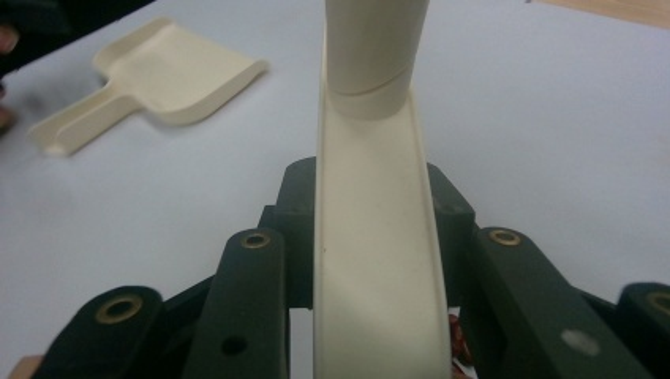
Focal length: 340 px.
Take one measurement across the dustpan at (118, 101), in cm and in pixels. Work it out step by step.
Physical span ≈ 18.4 cm
Endpoints: (38, 146), (220, 46)
Span in pixels = √((220 − 38)² + (146 − 46)²) = 208 px
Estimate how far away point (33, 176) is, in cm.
27.9
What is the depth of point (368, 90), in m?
0.089
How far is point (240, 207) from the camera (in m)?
0.229
